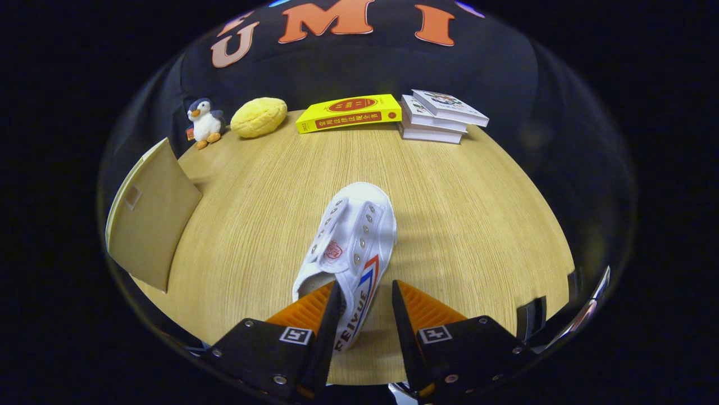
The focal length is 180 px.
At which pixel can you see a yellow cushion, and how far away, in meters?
(258, 117), 0.358 meters

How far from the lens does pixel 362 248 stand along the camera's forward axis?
0.503ft

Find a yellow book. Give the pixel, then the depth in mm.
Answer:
(351, 113), 373 mm

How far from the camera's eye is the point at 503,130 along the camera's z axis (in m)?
0.574

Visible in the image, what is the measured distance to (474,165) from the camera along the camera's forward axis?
0.339m

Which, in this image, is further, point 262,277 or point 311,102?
point 311,102

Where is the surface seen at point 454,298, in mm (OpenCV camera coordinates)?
(103, 118, 173)

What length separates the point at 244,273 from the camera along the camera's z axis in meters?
0.192

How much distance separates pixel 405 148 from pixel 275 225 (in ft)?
0.992

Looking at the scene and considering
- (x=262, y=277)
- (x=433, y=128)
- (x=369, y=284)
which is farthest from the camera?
(x=433, y=128)

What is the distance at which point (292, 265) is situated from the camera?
204mm

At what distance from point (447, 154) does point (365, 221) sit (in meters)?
0.298

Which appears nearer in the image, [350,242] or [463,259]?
[350,242]

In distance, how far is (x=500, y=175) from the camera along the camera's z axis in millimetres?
326

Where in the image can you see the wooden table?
(449, 214)

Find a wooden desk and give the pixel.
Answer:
(477, 214)

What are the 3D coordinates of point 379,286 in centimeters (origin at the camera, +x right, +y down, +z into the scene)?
(1.5, 9.6, 18.7)

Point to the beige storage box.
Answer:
(149, 216)

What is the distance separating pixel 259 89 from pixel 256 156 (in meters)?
0.471

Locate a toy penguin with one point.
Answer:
(204, 122)

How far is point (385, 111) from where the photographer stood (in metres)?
0.367

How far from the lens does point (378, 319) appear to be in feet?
0.529

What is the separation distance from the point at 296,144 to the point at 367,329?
1.362ft
